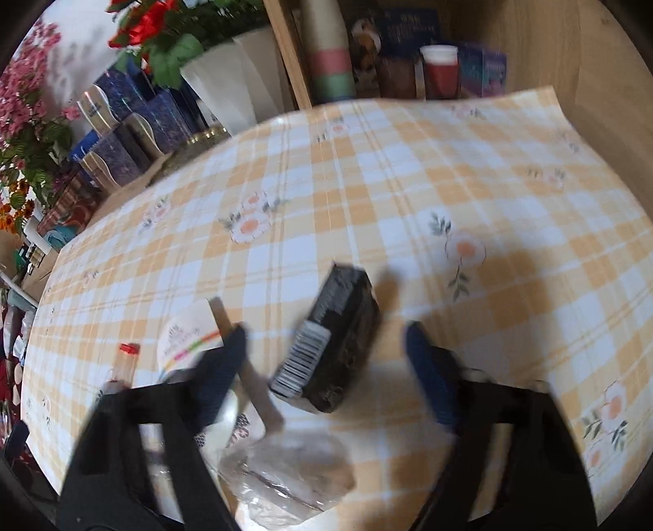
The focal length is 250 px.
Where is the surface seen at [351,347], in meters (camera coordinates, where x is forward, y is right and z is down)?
(0.112, 0.011, 0.040)

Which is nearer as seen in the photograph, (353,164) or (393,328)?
(393,328)

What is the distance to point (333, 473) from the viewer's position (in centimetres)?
9.6

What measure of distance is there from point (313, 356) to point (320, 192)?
0.538 ft

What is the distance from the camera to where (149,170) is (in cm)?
51.1

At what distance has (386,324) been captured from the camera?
0.140 m

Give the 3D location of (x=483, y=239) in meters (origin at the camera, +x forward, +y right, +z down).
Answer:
(0.155, 0.112, -0.017)

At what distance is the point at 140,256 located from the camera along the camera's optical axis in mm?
240

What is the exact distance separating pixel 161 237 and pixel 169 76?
0.200 meters

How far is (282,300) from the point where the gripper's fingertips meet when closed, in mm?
48

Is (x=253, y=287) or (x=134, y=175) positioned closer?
(x=253, y=287)

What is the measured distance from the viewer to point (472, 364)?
0.113 metres

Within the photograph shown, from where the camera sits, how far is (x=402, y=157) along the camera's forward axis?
22.7 cm

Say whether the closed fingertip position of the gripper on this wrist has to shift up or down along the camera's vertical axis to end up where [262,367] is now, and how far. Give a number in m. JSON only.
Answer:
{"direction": "down", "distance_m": 0.027}

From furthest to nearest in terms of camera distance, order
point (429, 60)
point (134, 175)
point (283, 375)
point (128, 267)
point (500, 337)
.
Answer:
point (134, 175) → point (429, 60) → point (128, 267) → point (500, 337) → point (283, 375)

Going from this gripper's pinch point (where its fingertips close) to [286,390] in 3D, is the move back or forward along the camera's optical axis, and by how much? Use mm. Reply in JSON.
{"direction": "back", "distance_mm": 44}

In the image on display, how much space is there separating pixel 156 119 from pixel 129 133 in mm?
97

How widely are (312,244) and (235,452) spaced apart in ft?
0.488

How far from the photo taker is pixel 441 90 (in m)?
0.317

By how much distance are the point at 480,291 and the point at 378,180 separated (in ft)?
0.428

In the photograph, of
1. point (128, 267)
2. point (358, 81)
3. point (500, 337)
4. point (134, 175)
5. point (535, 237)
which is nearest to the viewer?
point (500, 337)

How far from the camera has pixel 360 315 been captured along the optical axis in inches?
4.41

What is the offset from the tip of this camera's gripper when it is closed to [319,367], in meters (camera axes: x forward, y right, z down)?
(-0.038, -0.004, 0.004)

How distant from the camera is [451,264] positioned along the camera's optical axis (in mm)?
152

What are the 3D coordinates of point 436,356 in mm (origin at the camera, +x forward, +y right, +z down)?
(86, 42, 36)

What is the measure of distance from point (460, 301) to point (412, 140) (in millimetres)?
189
